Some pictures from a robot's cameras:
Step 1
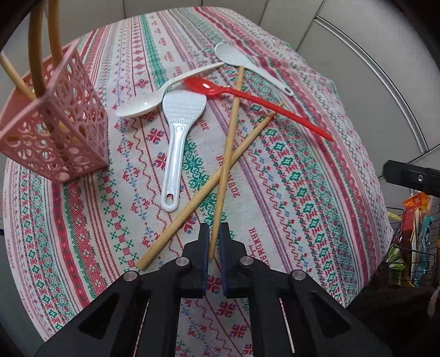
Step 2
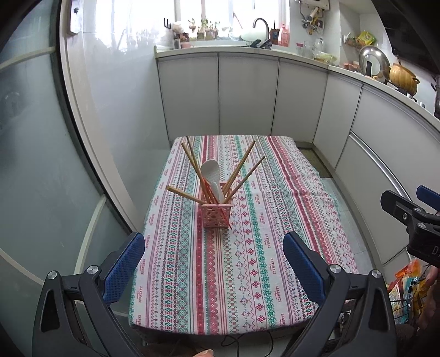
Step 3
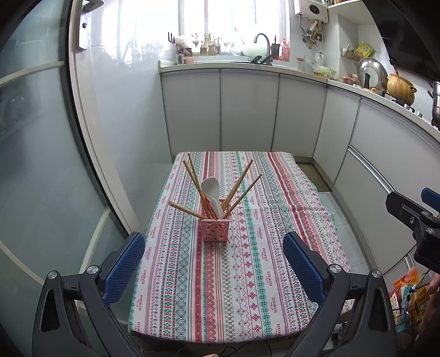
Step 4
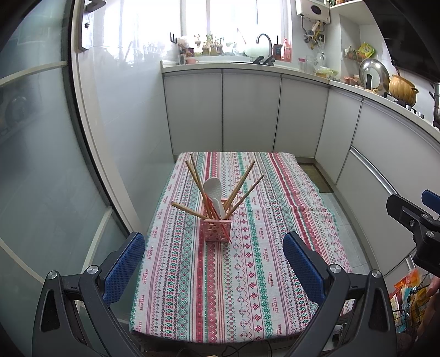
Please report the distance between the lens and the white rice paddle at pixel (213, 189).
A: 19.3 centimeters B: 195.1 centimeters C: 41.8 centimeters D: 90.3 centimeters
C: 41.8 centimeters
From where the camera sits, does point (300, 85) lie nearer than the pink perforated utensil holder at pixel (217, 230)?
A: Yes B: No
B: No
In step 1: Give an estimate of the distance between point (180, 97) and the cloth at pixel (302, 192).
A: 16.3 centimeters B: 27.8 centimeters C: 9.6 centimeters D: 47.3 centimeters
A: 16.3 centimeters
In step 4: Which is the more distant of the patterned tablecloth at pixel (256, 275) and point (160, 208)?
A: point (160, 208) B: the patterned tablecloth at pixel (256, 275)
A: point (160, 208)
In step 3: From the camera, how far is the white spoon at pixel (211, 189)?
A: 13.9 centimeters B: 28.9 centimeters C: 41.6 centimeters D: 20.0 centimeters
C: 41.6 centimeters
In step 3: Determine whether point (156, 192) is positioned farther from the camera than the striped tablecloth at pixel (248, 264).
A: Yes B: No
A: Yes
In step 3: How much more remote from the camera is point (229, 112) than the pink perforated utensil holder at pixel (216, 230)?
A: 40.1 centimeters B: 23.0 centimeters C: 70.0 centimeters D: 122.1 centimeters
C: 70.0 centimeters
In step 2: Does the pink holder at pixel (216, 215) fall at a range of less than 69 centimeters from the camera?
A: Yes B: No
A: Yes
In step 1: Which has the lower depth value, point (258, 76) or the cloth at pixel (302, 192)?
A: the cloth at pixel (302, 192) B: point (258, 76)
A: the cloth at pixel (302, 192)
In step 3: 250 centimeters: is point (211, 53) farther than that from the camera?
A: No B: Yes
A: No
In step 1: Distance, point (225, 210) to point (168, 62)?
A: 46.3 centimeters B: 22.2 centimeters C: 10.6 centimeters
B: 22.2 centimeters
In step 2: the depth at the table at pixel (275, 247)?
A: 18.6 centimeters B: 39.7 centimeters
B: 39.7 centimeters
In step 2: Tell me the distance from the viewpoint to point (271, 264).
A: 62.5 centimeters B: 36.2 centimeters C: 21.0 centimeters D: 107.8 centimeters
B: 36.2 centimeters
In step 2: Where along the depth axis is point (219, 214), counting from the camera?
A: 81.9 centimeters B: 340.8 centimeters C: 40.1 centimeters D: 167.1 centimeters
C: 40.1 centimeters
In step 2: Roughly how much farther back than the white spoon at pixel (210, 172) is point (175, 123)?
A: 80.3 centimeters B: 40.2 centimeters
A: 80.3 centimeters
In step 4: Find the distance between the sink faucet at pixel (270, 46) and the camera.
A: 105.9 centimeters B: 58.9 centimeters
A: 105.9 centimeters
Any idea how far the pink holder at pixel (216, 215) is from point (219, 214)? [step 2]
0.9 centimeters.
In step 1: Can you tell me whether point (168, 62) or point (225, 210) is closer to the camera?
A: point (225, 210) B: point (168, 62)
A: point (225, 210)
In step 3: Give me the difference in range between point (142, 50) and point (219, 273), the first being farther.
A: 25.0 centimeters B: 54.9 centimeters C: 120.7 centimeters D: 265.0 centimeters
A: 25.0 centimeters
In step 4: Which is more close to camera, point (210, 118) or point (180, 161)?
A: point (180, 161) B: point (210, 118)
A: point (180, 161)
